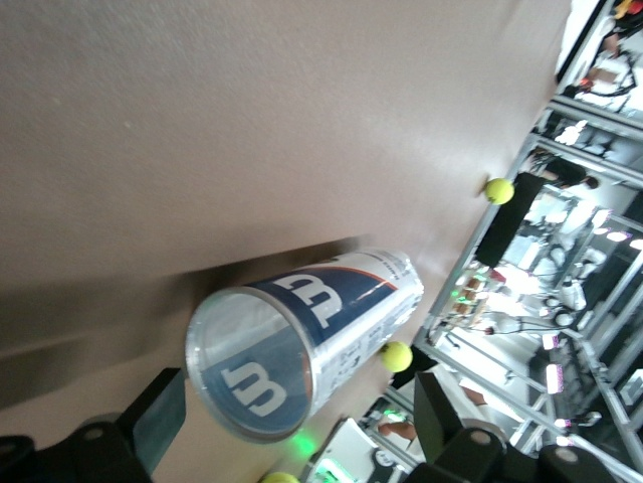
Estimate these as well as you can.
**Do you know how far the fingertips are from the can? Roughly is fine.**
4cm.

